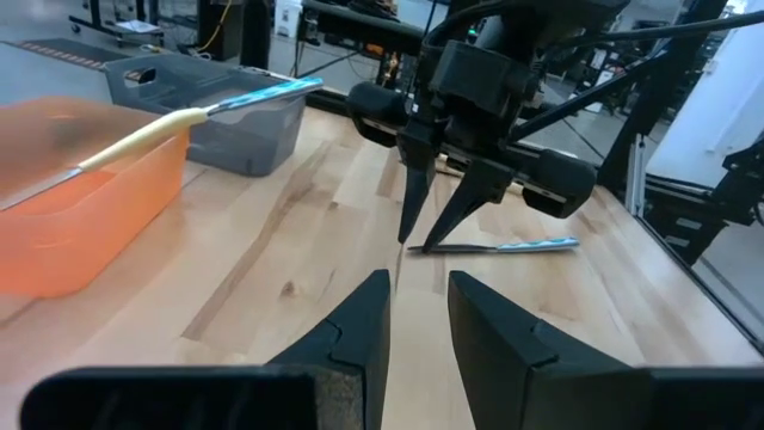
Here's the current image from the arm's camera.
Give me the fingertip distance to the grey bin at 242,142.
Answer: Approximately 36.7 cm.
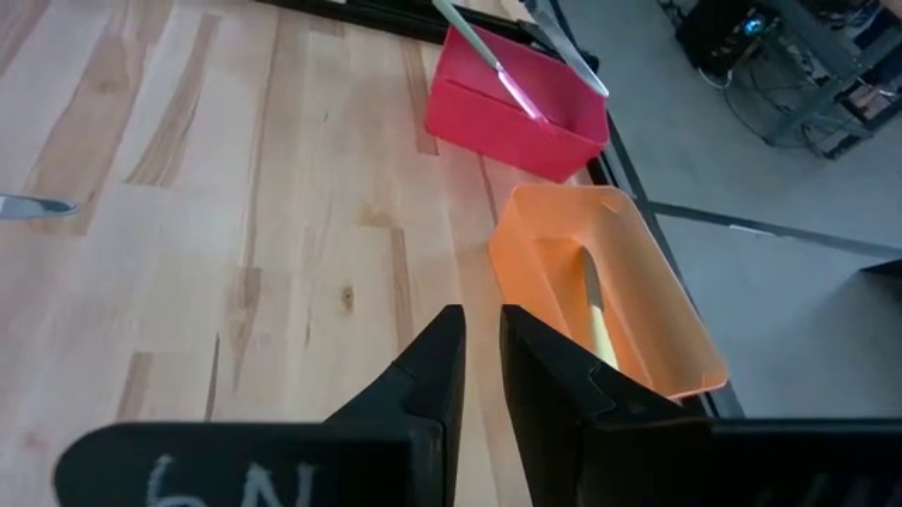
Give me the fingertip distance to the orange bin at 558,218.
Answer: Approximately 33.4 cm.
